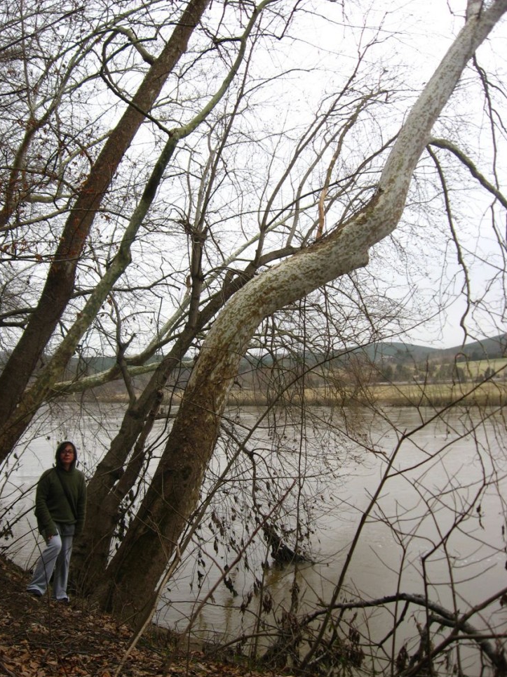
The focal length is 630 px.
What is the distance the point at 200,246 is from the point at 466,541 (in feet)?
21.6

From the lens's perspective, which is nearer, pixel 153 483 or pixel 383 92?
pixel 153 483

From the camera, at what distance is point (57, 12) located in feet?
21.0

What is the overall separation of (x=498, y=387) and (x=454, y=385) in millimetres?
754

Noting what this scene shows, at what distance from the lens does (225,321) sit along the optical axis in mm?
5518

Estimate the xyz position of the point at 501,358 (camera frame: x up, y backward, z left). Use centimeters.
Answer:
(-15, -485, -191)

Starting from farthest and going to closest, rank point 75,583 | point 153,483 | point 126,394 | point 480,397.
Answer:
1. point 126,394
2. point 75,583
3. point 153,483
4. point 480,397

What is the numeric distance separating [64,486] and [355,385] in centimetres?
324

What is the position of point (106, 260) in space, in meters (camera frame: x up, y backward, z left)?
(1.03, -8.34, 1.96)

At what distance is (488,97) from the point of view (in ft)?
21.8

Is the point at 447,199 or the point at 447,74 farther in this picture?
the point at 447,199

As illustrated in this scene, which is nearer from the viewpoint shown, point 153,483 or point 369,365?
point 153,483

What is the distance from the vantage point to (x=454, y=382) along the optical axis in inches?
160

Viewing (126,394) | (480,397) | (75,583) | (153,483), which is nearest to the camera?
(480,397)

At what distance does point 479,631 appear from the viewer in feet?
11.6

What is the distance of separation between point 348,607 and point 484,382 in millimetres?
1949

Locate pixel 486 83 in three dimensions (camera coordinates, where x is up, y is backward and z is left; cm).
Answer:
(267, -658, -244)

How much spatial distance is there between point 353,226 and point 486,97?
2465mm

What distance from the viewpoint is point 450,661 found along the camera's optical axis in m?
4.13

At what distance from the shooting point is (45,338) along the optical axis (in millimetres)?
7334

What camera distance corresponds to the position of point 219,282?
831 cm

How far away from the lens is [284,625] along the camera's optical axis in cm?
500

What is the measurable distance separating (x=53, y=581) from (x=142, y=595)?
135 cm
